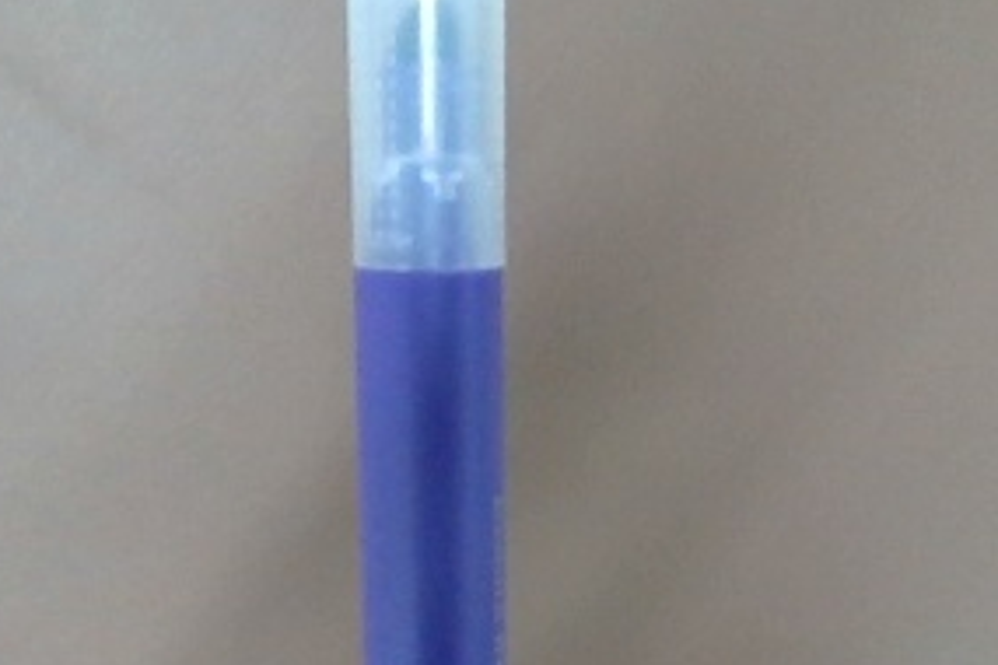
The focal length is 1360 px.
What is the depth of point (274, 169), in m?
0.38
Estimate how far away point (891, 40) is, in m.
0.40
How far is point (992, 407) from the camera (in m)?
0.44
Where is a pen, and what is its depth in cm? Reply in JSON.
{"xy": [428, 523], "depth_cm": 14.0}
